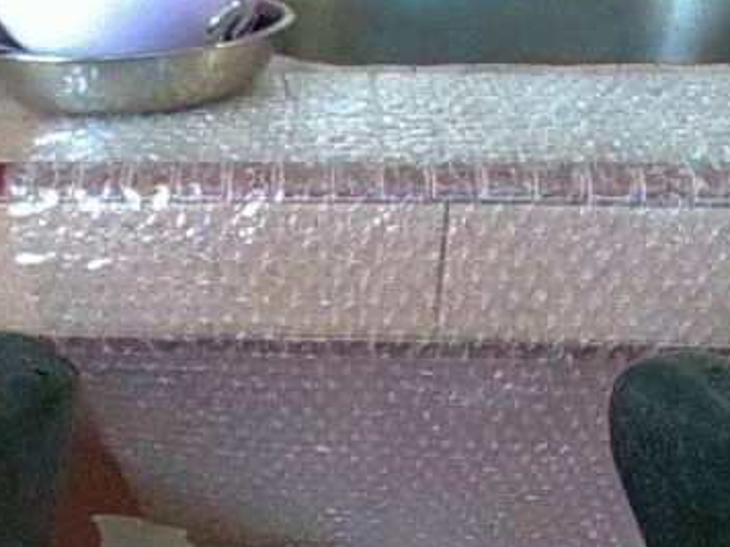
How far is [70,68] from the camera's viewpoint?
34.3 cm

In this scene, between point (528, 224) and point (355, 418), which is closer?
point (528, 224)

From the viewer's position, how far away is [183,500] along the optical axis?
450mm

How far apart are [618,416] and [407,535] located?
38.6 centimetres

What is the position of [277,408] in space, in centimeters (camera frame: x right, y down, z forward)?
(-4.2, 6.5, 39.1)

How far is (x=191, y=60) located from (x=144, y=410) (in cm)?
16.5

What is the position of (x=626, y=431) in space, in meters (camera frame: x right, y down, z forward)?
(0.031, 0.019, 0.099)

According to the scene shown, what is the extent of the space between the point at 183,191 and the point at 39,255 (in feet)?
0.22

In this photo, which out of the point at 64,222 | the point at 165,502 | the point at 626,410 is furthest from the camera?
the point at 165,502

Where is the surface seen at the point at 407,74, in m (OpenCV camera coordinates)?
(0.020, -0.102, 0.438)

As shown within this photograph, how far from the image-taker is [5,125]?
0.36m

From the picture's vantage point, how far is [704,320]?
13.34 inches

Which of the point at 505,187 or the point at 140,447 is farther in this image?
the point at 140,447

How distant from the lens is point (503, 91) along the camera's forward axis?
1.348ft

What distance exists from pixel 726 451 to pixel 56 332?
12.30 inches

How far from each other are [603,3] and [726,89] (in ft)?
1.20

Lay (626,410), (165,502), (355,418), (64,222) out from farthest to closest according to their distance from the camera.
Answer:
(165,502)
(355,418)
(64,222)
(626,410)

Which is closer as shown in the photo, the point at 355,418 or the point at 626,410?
the point at 626,410

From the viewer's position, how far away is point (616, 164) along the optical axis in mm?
329

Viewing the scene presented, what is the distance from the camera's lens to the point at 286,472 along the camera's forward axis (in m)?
0.43

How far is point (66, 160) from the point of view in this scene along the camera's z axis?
0.33 m

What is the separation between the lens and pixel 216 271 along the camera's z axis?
32.9 cm

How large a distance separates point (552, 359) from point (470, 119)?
11.0cm
